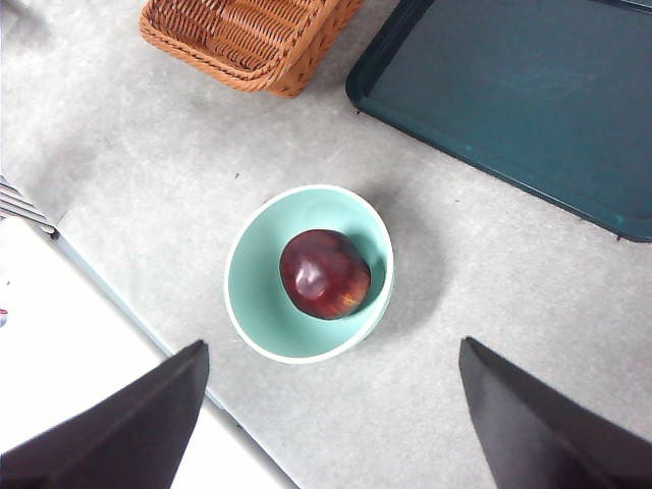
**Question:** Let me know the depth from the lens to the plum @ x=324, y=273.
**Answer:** 28.5 centimeters.

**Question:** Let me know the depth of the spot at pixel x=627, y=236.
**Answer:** 28.4 centimeters.

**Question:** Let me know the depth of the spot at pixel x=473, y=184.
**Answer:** 33.4 centimeters.

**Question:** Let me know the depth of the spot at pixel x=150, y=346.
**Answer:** 39.8 centimeters.

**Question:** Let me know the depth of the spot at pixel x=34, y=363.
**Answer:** 43.7 centimeters.

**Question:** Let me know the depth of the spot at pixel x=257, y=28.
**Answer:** 45.4 centimeters.

